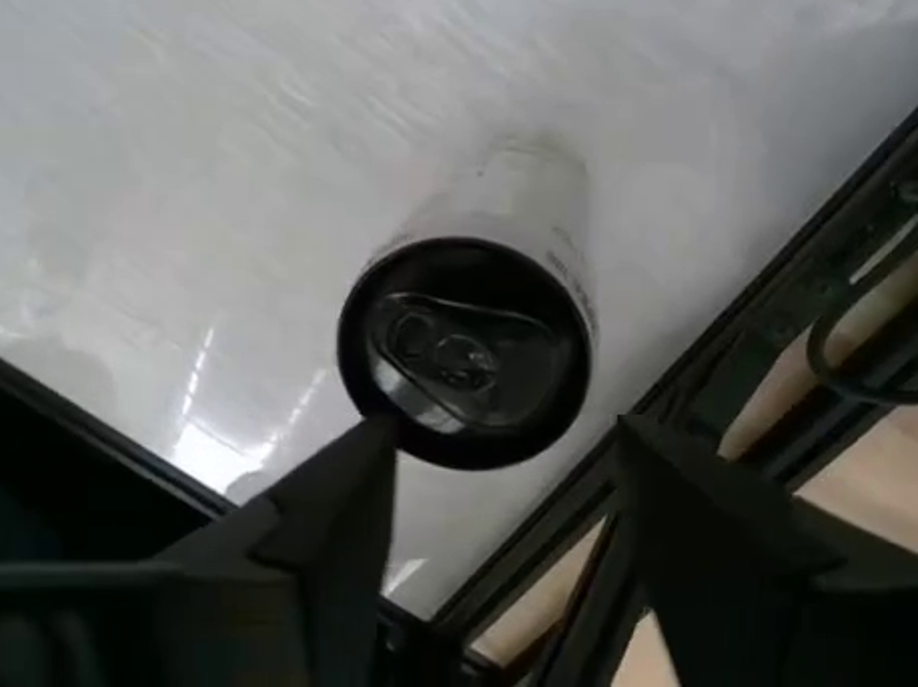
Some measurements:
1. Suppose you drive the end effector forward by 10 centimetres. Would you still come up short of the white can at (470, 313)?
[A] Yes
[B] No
B
